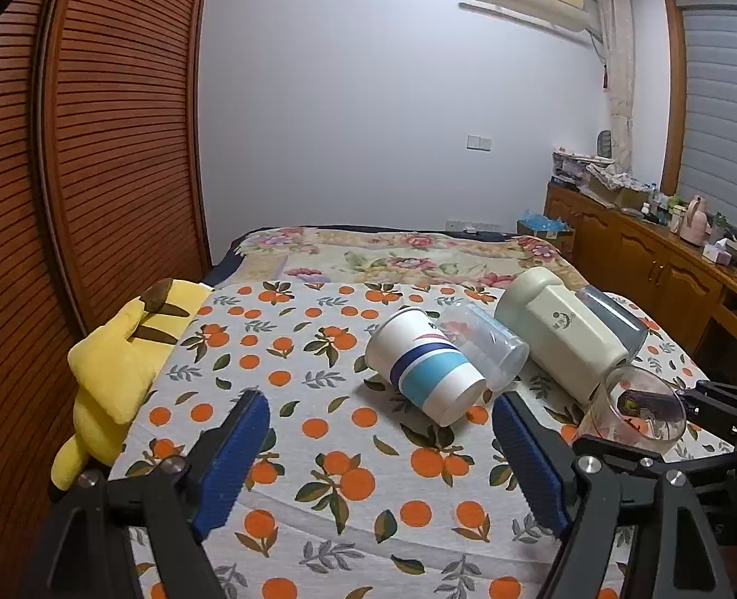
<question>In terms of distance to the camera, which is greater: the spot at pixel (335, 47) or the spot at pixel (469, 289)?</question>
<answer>spot at pixel (335, 47)</answer>
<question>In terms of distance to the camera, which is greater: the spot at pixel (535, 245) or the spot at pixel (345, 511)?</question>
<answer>spot at pixel (535, 245)</answer>
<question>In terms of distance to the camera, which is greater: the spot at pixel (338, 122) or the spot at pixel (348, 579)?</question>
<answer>spot at pixel (338, 122)</answer>
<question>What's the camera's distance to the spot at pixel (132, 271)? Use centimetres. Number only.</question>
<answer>72.2</answer>
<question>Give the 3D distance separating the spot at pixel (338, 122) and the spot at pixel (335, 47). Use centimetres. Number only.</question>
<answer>50.5</answer>
